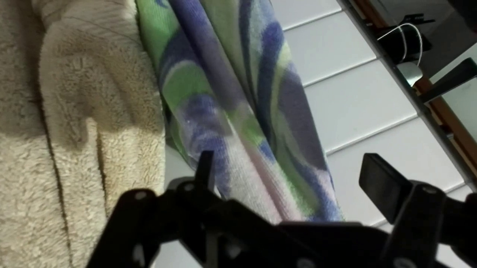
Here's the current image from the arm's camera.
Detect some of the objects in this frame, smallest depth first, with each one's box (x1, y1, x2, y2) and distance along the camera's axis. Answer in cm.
- beige towel: [0, 0, 70, 268]; 13.7 cm
- beige towel: [0, 0, 165, 268]; 17.1 cm
- colorful patterned towel: [137, 0, 342, 223]; 17.6 cm

